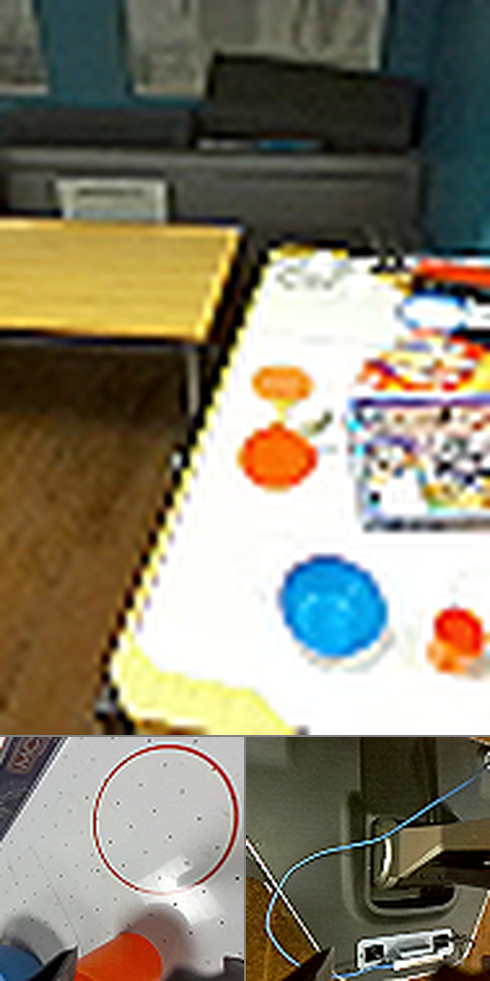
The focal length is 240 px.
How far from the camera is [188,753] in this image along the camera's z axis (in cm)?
17.7

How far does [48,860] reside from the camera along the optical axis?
27.0 centimetres

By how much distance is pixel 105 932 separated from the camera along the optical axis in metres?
0.241

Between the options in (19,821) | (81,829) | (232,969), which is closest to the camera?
(232,969)

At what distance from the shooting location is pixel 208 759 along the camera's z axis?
0.170m

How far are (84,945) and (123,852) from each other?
0.388ft

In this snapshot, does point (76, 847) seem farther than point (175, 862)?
Yes

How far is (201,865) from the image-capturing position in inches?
7.24

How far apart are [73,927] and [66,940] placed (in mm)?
23

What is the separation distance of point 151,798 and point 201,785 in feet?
0.130

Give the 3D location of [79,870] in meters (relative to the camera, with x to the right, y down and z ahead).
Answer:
(-0.046, 0.012, 0.249)

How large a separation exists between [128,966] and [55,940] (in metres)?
0.140

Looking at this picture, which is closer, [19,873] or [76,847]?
[76,847]

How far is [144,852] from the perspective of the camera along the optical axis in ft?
0.679

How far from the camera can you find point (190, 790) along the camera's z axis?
0.180 m

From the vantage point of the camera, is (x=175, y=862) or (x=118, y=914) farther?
(x=118, y=914)

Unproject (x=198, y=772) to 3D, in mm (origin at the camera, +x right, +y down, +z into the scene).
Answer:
(56, -64, 175)

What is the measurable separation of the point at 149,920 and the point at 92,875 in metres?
0.072

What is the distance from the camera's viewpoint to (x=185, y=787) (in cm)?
18.1

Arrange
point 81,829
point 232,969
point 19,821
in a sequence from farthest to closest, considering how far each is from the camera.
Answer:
point 19,821, point 81,829, point 232,969

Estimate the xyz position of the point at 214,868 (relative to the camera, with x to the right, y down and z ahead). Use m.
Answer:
(0.069, 0.007, 0.179)

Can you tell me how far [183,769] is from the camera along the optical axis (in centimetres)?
18.0

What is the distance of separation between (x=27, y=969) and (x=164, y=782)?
244 mm
